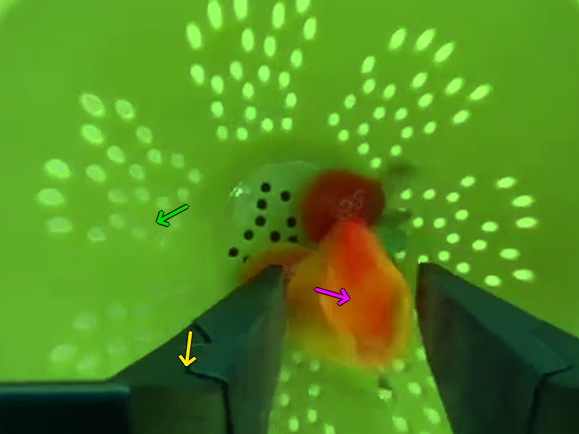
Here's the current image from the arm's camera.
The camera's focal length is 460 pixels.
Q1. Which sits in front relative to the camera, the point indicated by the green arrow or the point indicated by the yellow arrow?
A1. The point indicated by the yellow arrow

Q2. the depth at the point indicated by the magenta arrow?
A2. 10.5 cm

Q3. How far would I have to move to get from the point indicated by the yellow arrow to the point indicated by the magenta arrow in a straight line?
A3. 4.9 cm

